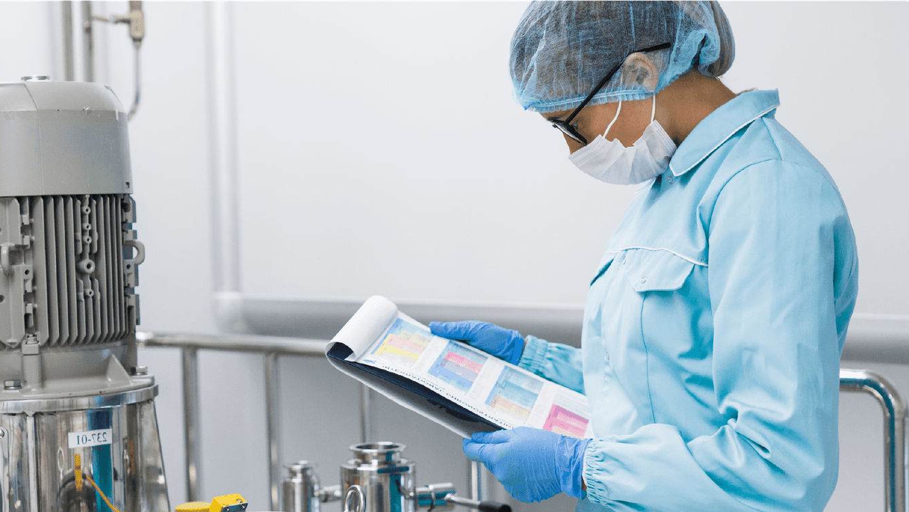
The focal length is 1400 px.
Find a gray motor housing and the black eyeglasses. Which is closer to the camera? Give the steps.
Gray motor housing: at (13, 227), depth ≈ 166.1 cm
Black eyeglasses: at (598, 87), depth ≈ 146.0 cm
Comparison: 146.0 < 166.1
Closer: black eyeglasses
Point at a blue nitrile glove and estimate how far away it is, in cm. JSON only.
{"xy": [531, 461], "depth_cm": 142.4}
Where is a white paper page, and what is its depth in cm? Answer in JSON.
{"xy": [456, 376], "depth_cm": 157.5}
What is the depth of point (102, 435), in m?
1.709
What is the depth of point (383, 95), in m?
2.313
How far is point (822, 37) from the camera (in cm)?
181.7
